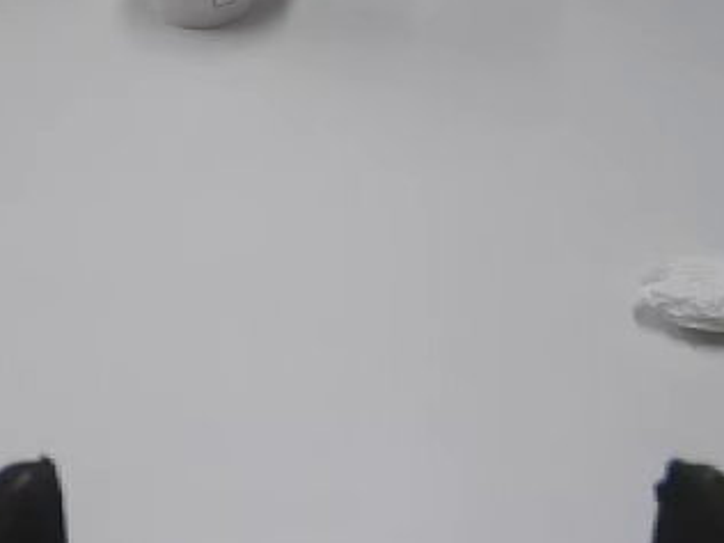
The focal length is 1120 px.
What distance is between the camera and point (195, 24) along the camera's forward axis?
597mm

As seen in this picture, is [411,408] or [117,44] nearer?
[411,408]

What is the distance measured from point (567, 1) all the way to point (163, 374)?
1.053 feet

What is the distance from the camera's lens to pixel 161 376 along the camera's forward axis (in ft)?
1.44

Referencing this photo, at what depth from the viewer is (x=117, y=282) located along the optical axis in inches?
18.59

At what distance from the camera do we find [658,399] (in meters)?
0.43

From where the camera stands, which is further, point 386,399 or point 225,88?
point 225,88

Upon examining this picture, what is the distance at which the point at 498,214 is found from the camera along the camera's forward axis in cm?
50.2

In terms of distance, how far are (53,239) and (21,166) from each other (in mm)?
54

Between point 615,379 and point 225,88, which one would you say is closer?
point 615,379

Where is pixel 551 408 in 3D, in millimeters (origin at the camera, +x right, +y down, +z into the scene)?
(72, 52, 430)

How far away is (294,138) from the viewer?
0.54m

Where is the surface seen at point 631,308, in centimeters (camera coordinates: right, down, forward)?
(11.0, 1.5, 46.5)

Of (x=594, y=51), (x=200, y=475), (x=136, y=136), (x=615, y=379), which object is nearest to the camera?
(x=200, y=475)

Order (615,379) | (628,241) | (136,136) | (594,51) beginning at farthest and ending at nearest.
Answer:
(594,51) > (136,136) > (628,241) > (615,379)

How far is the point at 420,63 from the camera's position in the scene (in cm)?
57.9

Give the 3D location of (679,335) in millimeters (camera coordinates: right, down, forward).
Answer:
(127, 26, 456)

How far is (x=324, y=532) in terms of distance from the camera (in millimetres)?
392

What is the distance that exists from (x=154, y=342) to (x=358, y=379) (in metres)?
0.08

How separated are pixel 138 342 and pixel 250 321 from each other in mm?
46

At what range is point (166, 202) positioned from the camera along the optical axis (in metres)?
0.51

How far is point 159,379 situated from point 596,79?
0.28 m
